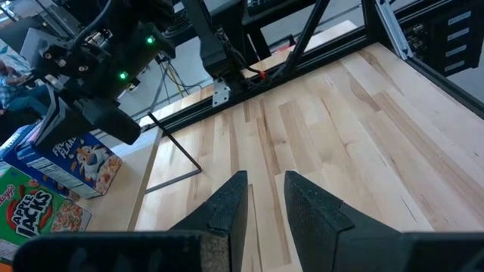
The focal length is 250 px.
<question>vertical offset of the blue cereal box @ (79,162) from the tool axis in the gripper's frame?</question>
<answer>down by 10.0 cm</answer>
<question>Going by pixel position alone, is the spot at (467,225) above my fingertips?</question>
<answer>no</answer>
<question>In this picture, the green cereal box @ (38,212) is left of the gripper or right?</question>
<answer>left</answer>
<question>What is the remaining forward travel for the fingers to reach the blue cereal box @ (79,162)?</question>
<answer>22.6 cm</answer>
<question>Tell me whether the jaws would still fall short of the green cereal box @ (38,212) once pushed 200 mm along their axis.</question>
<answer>no</answer>
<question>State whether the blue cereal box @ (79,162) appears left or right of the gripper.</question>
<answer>left</answer>
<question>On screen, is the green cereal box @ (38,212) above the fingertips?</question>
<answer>no</answer>
